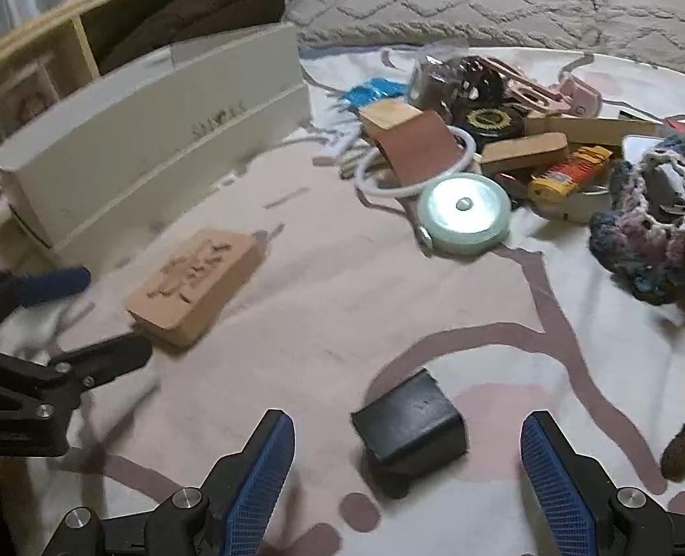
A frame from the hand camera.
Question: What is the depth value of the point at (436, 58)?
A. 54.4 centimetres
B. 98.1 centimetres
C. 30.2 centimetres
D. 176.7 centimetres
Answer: C.

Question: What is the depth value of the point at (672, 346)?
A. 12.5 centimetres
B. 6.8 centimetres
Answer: A.

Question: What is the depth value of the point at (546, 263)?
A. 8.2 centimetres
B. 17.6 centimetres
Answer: B.

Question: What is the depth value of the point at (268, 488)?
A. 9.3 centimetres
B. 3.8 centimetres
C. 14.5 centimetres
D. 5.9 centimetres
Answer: A.

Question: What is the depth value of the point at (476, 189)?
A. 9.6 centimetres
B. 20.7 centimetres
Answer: B.

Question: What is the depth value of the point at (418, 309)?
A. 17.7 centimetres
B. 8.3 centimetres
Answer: A.

